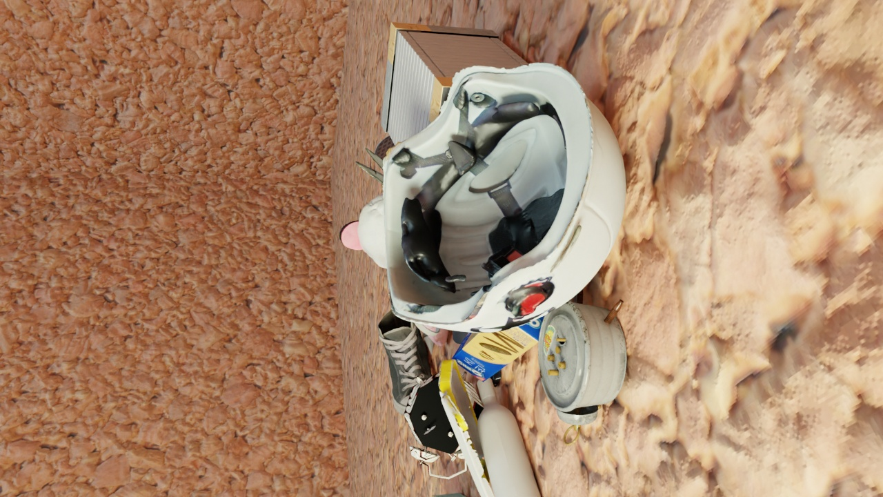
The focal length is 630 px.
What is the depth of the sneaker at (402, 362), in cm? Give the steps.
Opposite edges: (384, 316), (405, 412)
Real size across the line of sight: about 18.8 cm
Size in the image = sqrt((405 - 384)^2 + (412 - 316)^2) = 98 px
Depth = focal length * real size / size in the image = 630 * 18.8 / 98 = 120.9 cm
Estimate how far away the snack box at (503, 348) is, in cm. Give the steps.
Opposite edges: (452, 358), (538, 339)
Real size across the line of sight: about 10.8 cm
Size in the image = sqrt((538 - 452)^2 + (358 - 339)^2) = 88 px
Depth = focal length * real size / size in the image = 630 * 10.8 / 88 = 77.3 cm
